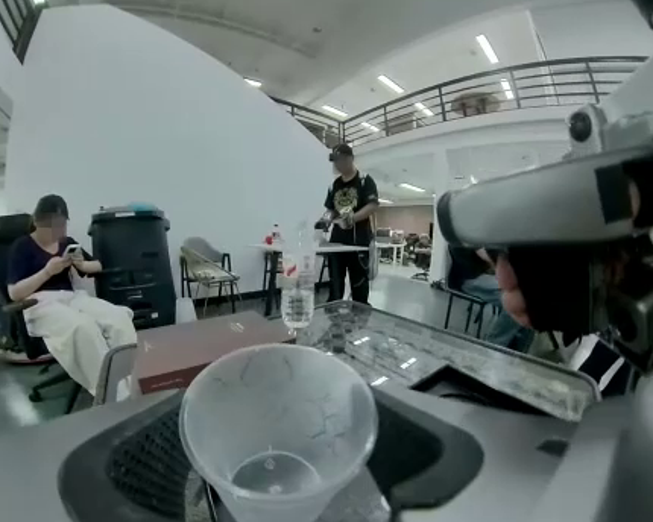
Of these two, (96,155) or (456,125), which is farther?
(456,125)

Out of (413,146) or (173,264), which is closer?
(173,264)

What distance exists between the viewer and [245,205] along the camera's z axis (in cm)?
253.9

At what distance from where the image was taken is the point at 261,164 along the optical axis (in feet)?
8.671

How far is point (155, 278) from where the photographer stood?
52.56 inches

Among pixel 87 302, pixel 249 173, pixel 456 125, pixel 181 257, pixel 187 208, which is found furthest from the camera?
pixel 456 125

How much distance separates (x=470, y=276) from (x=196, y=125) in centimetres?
296.6

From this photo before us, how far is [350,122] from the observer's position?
559.0 centimetres

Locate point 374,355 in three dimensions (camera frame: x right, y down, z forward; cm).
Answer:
(8.9, 16.5, 39.1)

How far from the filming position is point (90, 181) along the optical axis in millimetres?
1356

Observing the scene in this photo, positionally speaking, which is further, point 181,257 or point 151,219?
point 181,257

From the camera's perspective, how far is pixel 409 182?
6632 millimetres

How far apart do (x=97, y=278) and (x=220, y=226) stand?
1.452 metres

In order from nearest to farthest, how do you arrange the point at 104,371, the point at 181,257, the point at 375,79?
the point at 104,371
the point at 181,257
the point at 375,79

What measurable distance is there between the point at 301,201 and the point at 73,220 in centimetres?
269.8

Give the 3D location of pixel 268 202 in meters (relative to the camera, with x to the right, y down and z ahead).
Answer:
(-0.709, -0.743, 2.766)

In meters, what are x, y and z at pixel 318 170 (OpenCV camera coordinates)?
(-0.092, -1.343, 3.340)

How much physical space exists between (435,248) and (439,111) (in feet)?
10.110

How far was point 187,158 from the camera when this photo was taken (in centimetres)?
199.5

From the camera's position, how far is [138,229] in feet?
4.016

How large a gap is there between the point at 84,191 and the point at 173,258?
3.626 feet

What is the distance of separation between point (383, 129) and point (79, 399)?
20.711 feet

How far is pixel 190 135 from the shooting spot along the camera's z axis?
6.509 ft
